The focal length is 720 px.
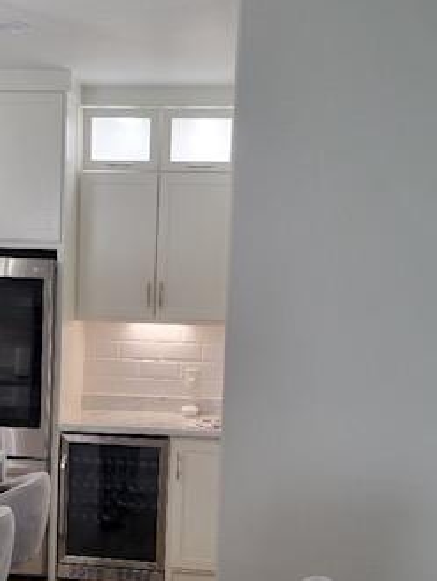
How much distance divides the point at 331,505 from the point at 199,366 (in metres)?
1.72

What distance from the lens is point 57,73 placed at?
12.4 ft

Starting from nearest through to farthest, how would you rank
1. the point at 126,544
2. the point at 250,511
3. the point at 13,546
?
the point at 13,546 → the point at 250,511 → the point at 126,544

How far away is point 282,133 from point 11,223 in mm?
1643

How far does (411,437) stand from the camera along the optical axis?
8.96ft

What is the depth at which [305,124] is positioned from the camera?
2.82m

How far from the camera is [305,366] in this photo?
276 centimetres

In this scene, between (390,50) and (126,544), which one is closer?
(390,50)

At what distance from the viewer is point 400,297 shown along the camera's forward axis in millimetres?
2759

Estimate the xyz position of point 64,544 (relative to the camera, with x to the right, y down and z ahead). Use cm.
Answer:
(-83, 138, 369)

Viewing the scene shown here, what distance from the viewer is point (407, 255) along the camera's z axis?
9.07 feet

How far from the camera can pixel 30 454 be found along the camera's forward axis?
363cm

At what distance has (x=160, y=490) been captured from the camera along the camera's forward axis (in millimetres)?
3688

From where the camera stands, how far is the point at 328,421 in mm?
2754

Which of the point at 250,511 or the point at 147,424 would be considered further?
the point at 147,424

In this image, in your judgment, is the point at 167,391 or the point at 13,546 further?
the point at 167,391

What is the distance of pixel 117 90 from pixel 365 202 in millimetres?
1865

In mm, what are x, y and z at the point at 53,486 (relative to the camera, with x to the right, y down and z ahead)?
(-873, 1040, 3651)

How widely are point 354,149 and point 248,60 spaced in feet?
1.70

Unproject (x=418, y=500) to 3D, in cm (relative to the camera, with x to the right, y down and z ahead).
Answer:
(77, 81, 272)

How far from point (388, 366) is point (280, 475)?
0.59 m

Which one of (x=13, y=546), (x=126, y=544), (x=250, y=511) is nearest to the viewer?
(x=13, y=546)
